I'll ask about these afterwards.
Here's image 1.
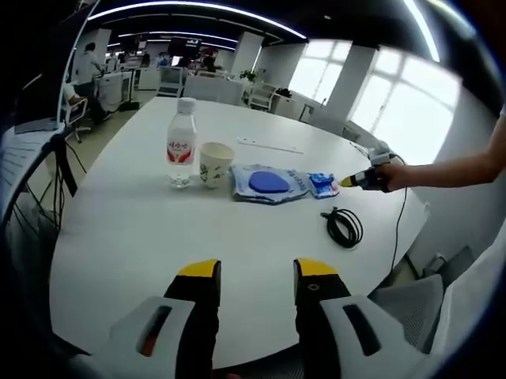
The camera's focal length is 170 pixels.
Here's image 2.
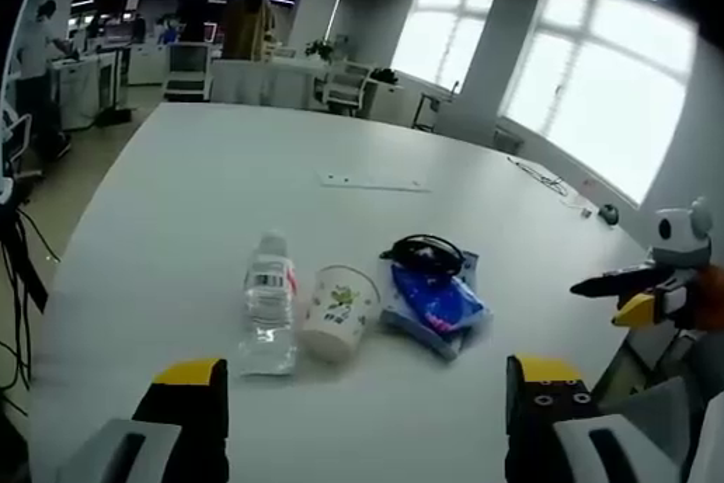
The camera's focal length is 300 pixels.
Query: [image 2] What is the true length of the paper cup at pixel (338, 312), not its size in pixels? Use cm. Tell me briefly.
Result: Roughly 9.6 centimetres.
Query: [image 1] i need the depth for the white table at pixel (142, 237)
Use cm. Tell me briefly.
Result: 20.9 centimetres.
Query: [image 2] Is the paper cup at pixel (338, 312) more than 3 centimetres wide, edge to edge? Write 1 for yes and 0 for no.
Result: 1
